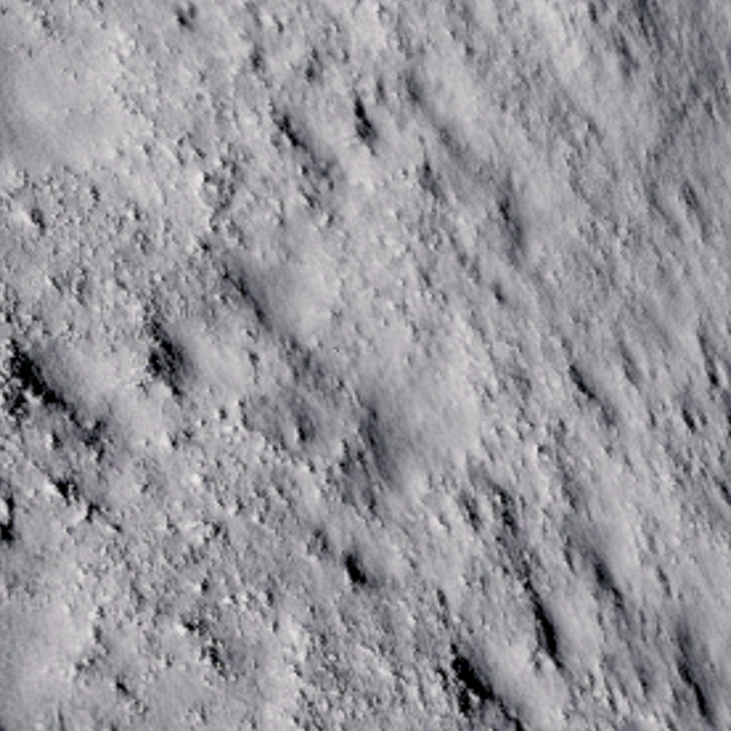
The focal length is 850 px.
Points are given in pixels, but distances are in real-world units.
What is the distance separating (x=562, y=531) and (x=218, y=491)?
3609mm

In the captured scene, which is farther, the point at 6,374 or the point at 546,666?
the point at 546,666

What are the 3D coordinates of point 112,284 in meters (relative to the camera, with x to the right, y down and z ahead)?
(-2.00, -0.56, 7.36)

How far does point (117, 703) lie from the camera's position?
541cm

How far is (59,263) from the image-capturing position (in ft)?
23.7

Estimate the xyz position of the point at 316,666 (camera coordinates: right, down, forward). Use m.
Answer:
(-0.38, 2.30, 6.20)

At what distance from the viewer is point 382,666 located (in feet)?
21.2

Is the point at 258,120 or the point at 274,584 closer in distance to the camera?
the point at 274,584

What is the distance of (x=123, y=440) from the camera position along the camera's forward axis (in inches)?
259

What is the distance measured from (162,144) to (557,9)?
24.9ft

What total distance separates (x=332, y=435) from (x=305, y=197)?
2682 mm

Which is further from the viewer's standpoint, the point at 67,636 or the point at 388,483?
the point at 388,483

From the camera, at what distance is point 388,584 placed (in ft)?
22.8

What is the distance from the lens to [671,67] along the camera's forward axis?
48.5 ft

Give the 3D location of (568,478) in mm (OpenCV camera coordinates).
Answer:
(2154, 1217, 8781)

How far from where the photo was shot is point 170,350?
23.8 ft

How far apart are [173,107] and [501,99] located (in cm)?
477

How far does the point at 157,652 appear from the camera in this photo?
5.73 meters

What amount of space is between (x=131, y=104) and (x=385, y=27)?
393 centimetres

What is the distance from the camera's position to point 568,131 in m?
12.2

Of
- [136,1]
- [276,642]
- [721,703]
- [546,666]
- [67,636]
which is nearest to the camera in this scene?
[67,636]

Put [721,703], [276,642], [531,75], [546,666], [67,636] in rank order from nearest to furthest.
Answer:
[67,636] → [276,642] → [546,666] → [721,703] → [531,75]

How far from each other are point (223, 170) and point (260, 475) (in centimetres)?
317
